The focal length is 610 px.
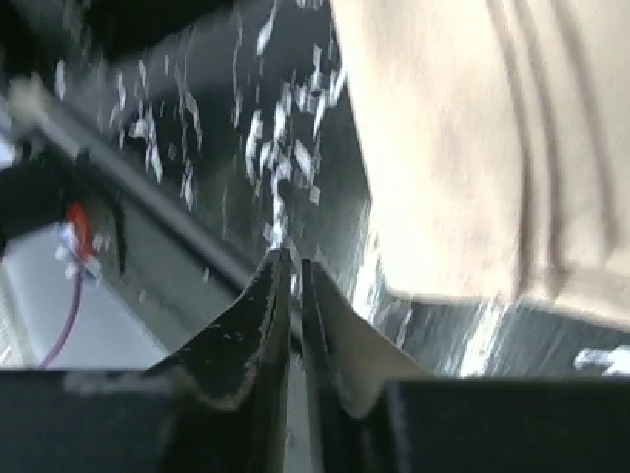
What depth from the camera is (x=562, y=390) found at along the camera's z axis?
3.5 centimetres

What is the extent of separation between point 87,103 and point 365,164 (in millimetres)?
279

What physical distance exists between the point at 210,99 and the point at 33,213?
249 millimetres

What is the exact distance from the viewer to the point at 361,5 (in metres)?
0.189

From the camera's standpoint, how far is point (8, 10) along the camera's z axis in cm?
12.7

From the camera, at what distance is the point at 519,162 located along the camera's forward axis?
0.184 metres

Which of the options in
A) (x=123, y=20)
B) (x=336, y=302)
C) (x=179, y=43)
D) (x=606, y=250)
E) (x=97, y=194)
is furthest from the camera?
(x=97, y=194)

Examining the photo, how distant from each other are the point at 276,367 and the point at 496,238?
129 mm

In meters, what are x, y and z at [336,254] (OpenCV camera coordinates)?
(0.009, 0.008, 0.274)

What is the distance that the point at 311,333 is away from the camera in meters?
0.100

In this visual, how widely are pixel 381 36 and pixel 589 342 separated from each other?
4.59 inches

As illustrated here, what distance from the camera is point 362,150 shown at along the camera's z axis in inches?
8.65

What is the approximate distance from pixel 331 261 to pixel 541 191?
0.375 feet

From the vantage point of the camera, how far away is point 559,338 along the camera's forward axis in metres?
0.202

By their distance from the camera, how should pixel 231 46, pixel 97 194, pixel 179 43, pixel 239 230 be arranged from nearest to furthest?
pixel 231 46
pixel 179 43
pixel 239 230
pixel 97 194

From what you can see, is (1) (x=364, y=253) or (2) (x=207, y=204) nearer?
(1) (x=364, y=253)

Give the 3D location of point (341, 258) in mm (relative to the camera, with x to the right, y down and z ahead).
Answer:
(11, 9, 271)

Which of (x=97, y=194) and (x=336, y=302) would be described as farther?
(x=97, y=194)

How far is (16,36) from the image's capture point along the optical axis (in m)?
0.131

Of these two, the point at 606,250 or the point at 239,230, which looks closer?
the point at 606,250

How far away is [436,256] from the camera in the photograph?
0.736ft

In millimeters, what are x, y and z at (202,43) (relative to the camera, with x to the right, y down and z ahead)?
(-55, -94, 287)

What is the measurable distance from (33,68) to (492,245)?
0.145 m
